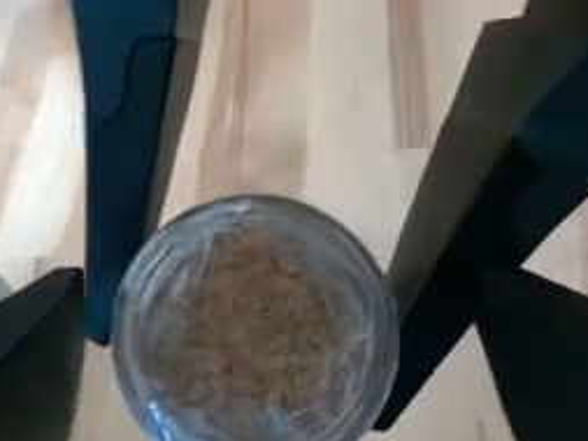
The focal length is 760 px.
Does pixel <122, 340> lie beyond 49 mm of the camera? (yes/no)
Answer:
Yes.
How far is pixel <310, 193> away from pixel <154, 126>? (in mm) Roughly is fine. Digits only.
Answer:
268
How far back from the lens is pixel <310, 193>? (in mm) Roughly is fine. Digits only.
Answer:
375
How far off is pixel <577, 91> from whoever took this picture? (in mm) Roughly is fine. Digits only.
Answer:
100
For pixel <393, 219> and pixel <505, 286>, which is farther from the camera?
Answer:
pixel <393, 219>
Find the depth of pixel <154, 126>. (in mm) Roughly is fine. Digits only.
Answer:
109
